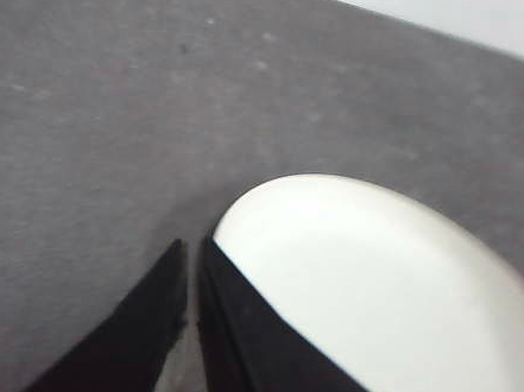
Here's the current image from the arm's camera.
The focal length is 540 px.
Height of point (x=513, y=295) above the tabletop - 2.2 centimetres.
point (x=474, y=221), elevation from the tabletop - 0.0 centimetres.
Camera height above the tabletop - 21.4 centimetres.
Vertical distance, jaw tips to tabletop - 12.4 centimetres.
